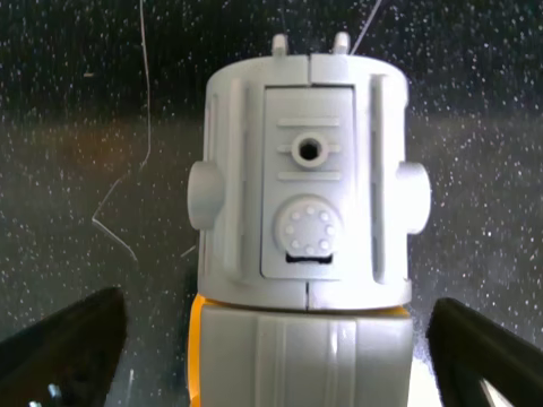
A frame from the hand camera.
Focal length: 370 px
distance camera the table located at (18,170)
A rough figure will do. Write numbers in words. -> One hundred forty-two millimetres
Work out which of the spot at pixel (513,150) and the spot at pixel (430,364) is closer to the camera. -> The spot at pixel (430,364)
Let me know how far beyond the spot at pixel (321,235) the spot at pixel (462,188) sits along the viewing direction. A rough figure will do. Write numbers in words. -> Sixty-nine millimetres
